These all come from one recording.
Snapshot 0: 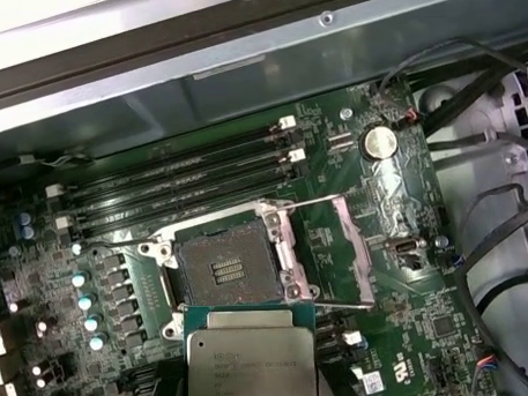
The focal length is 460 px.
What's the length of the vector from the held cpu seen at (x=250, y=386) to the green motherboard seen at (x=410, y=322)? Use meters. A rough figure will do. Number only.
0.18
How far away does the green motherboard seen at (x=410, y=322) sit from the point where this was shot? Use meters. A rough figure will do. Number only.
0.30
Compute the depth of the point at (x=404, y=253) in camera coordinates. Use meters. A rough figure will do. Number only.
0.29
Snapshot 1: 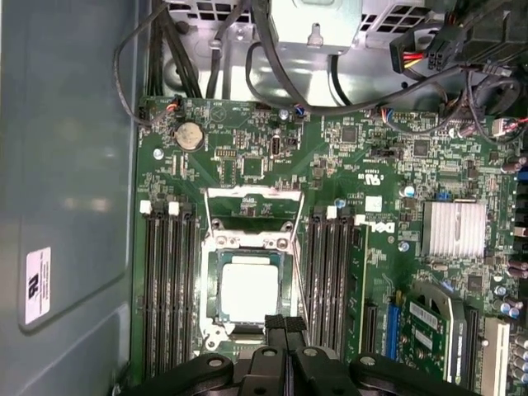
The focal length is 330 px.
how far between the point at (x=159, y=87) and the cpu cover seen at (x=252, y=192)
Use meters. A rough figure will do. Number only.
0.11
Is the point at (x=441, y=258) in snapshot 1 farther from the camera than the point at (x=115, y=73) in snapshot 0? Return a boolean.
true
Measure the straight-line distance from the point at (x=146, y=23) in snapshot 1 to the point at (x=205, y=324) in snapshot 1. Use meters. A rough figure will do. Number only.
0.22
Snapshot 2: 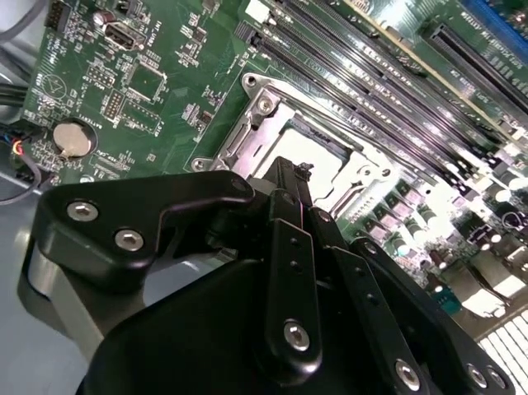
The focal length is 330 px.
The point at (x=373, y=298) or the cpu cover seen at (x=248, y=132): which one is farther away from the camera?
cpu cover seen at (x=248, y=132)
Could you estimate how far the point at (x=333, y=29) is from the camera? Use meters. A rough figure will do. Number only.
0.15
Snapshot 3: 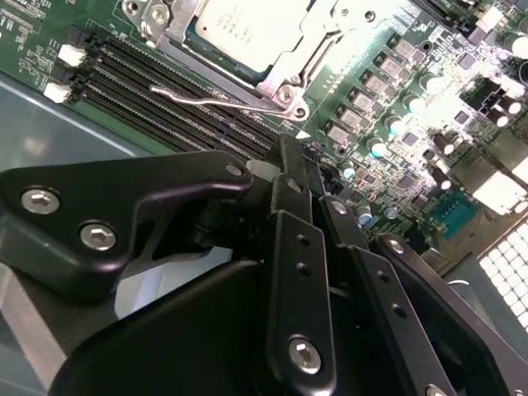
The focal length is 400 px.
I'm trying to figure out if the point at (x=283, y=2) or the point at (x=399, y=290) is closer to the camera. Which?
point at (x=399, y=290)
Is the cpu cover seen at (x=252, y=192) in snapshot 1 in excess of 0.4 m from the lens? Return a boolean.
false
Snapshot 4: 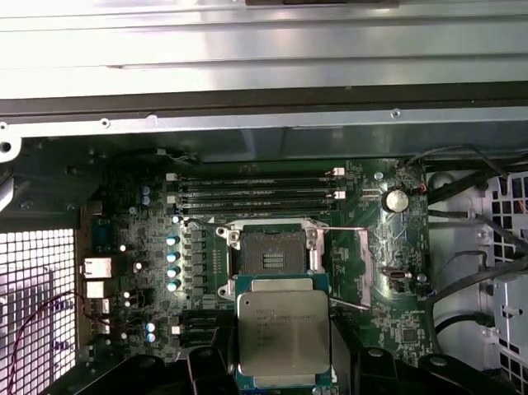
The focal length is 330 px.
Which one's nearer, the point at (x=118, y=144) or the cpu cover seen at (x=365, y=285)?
point at (x=118, y=144)
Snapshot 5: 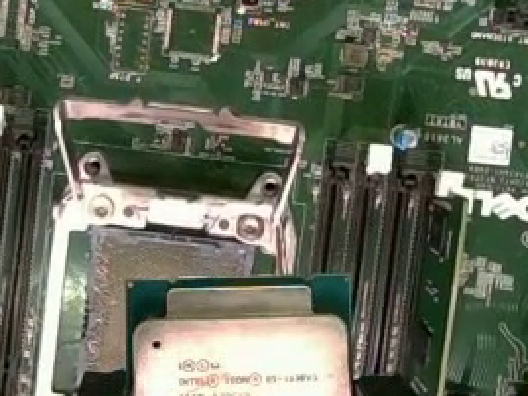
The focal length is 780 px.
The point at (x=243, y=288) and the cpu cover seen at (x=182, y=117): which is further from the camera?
cpu cover seen at (x=182, y=117)
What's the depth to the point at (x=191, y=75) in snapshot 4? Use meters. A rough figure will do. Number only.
0.33
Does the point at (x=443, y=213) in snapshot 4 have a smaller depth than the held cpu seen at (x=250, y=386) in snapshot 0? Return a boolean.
false
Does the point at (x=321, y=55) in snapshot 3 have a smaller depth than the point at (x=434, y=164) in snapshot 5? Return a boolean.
true
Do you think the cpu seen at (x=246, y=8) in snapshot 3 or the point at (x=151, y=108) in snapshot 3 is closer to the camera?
cpu seen at (x=246, y=8) in snapshot 3
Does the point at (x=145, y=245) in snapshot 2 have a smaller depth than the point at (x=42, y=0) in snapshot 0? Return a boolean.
true
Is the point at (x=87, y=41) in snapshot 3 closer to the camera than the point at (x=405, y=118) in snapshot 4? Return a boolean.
false
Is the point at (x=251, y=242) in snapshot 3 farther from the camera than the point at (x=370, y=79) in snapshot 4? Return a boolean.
false
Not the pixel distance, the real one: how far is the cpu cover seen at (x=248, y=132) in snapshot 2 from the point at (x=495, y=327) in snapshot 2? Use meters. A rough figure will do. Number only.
0.20
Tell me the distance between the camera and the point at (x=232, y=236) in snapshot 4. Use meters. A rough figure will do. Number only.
0.30
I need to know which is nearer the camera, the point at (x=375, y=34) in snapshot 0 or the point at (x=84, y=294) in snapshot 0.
point at (x=375, y=34) in snapshot 0
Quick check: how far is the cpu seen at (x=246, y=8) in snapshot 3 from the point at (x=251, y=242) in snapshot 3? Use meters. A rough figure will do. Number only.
0.12
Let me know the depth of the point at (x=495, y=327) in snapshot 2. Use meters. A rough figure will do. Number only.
0.21
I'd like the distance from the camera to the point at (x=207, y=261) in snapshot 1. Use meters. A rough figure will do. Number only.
0.25
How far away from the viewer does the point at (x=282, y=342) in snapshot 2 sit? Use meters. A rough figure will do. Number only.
0.06
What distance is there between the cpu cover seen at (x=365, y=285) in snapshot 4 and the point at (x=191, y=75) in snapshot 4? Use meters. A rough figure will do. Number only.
0.27
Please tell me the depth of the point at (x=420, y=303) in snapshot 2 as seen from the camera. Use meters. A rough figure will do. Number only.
0.10
